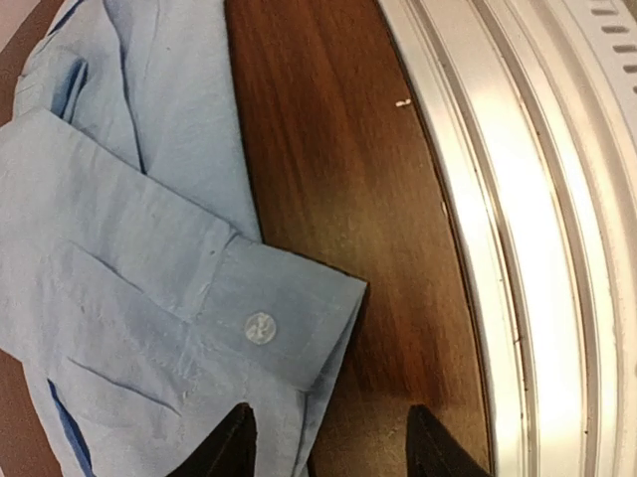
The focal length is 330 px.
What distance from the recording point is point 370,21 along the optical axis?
133 millimetres

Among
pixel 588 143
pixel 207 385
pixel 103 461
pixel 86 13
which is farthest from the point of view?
pixel 86 13

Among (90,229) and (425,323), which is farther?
(90,229)

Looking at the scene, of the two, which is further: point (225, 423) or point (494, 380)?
point (494, 380)

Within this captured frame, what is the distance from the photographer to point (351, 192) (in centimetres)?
13.3

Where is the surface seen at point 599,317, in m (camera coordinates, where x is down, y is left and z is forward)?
(0.027, -0.108, 0.101)

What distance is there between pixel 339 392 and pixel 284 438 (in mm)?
35

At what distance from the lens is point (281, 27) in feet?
0.480

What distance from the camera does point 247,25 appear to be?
0.501 ft

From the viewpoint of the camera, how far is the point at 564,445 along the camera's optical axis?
0.101 meters

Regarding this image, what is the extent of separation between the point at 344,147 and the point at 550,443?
0.155 m

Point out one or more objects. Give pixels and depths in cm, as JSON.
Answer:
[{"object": "buttoned sleeve cuff", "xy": [289, 329], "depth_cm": 12.9}, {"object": "aluminium rail", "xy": [518, 248], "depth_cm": 11.3}]

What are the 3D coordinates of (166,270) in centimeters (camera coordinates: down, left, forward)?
(1.1, 7.7, 14.9)

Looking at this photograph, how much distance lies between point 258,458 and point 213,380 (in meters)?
0.044

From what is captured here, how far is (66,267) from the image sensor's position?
0.156 m

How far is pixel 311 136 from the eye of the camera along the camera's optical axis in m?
0.139

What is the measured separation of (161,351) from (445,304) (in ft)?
0.441

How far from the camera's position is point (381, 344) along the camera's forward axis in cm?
12.8
